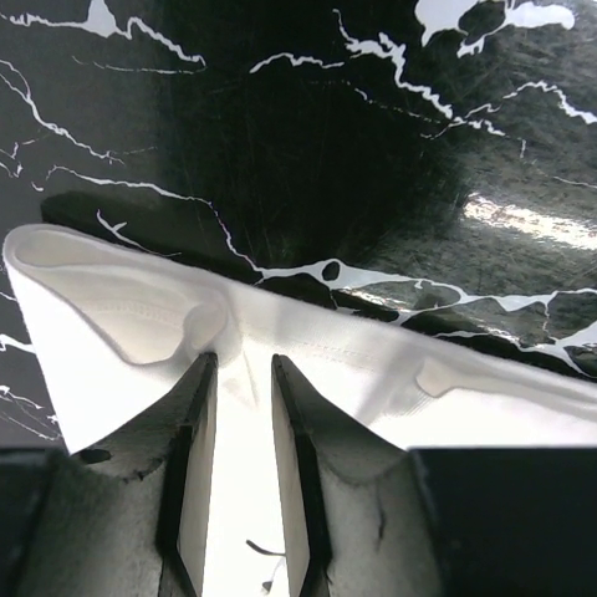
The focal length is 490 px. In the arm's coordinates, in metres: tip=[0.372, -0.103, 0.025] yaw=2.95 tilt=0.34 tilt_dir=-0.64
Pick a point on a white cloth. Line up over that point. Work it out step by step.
White cloth: pixel (117, 317)
Where the gripper would land: (254, 340)
Gap right in the picture ~ -0.045 m
Gap up in the picture ~ 0.002 m
Picture right, in the arm's axes = (cos(yaw), sin(yaw)) = (cos(2.95), sin(2.95)) = (-0.982, 0.190)
Picture up, in the arm's axes = (-sin(yaw), cos(yaw)) = (-0.190, -0.982)
Move = gap right * picture right + gap up * picture up = -0.045 * (-0.982, 0.190) + 0.002 * (-0.190, -0.982) = (0.044, -0.011) m
Target = tip + move = (0.372, -0.103) + (0.044, -0.011) = (0.416, -0.114) m
Length of the move = sqrt(0.044**2 + (-0.011)**2) = 0.045 m
Lined up to begin with (within 0.02 m)? 0.045 >= 0.02, so no
